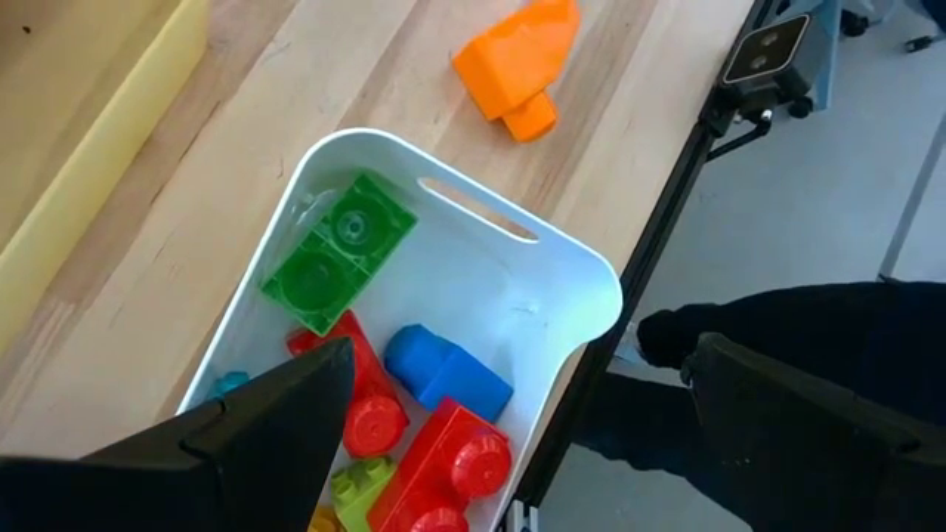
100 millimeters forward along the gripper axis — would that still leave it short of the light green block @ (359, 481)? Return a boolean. false
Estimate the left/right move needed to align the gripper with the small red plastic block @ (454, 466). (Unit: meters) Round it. left by 0.02 meters
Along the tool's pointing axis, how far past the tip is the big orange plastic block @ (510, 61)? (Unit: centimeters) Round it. 15 centimeters
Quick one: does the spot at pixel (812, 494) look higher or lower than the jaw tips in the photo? lower
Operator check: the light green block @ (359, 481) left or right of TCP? left
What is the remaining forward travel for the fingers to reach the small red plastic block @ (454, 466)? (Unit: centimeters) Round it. 5 centimeters
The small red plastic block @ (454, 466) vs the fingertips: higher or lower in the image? lower
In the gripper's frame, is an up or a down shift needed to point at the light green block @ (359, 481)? down
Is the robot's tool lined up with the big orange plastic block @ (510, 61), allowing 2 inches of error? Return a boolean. false
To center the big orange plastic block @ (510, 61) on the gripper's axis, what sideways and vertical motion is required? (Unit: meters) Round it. right by 0.01 meters, then up by 0.07 meters
